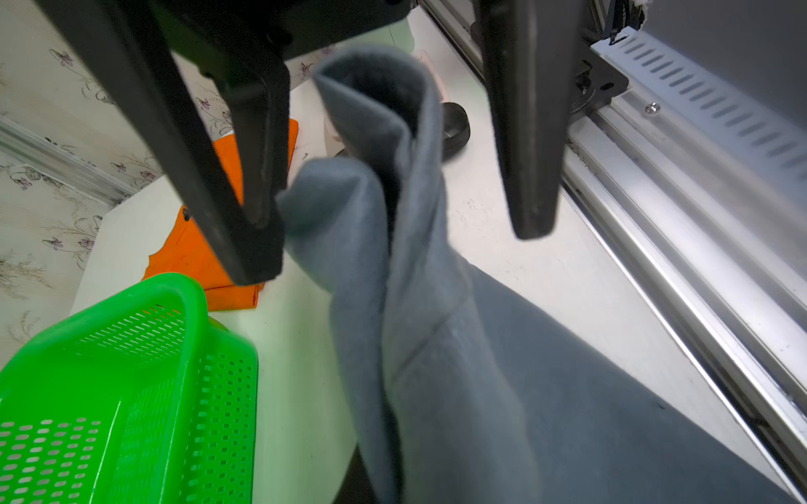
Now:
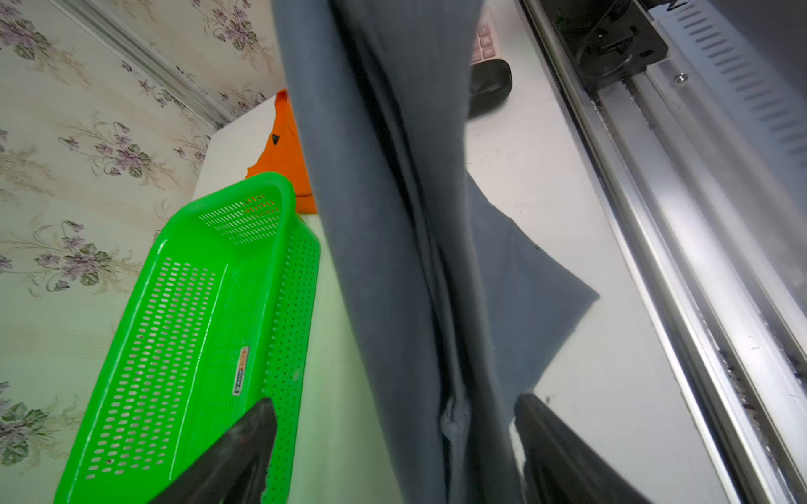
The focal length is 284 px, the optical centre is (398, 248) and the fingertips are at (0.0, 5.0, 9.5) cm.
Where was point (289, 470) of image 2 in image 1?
out of view
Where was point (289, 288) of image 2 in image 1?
[212, 435]
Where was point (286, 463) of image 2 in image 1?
out of view
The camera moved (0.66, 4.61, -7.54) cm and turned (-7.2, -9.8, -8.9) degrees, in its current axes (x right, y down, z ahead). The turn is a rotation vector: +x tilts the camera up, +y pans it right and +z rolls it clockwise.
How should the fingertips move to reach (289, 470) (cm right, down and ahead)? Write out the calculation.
Same point in image 1: out of view, so can't triangulate
Depth by eye ≈ 27.9 cm
Right of the camera ≈ -10.7 cm
Down from the camera ≈ 20.5 cm
From the fingertips = (right, down, depth) - fingertips = (-10.7, 20.5, 27.9) - (0.0, 5.0, 9.5) = (-10.7, 15.5, 18.4) cm
Between the fingers? no
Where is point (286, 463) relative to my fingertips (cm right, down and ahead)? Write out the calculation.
Same point in image 1: out of view, so can't triangulate
Depth by eye ≈ 27.6 cm
Right of the camera ≈ -10.9 cm
Down from the camera ≈ 19.7 cm
From the fingertips = (right, down, depth) - fingertips = (-10.9, 19.7, 27.6) - (0.0, 5.0, 9.5) = (-10.9, 14.7, 18.1) cm
Between the fingers? no
